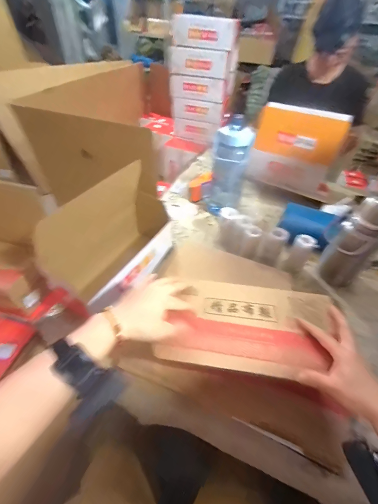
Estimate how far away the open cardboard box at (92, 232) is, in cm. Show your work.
Opposite edges: (48, 282), (160, 201)
Actual span ≈ 31.2 cm
Span in the image = sqrt((160 - 48)^2 + (282 - 201)^2) = 138 px
Focal length ≈ 240 px
Depth = focal length * actual span / span in the image = 240 * 31.2 / 138 = 54.3 cm
